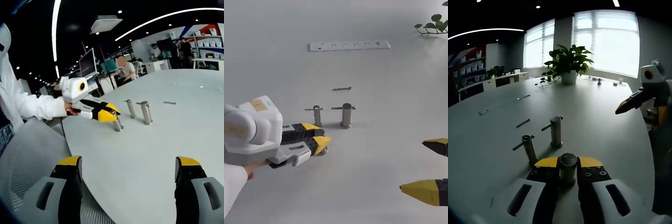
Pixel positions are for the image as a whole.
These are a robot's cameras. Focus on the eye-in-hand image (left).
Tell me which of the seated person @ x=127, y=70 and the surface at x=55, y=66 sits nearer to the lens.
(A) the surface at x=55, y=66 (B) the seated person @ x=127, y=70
B
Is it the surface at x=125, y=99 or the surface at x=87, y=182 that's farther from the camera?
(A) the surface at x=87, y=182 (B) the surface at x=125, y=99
B
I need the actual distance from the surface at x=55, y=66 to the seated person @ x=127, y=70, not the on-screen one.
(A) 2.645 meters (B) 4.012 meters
B
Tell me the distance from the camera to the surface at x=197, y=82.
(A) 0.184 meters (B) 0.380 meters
B
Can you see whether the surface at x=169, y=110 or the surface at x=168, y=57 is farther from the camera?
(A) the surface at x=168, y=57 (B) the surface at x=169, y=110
A
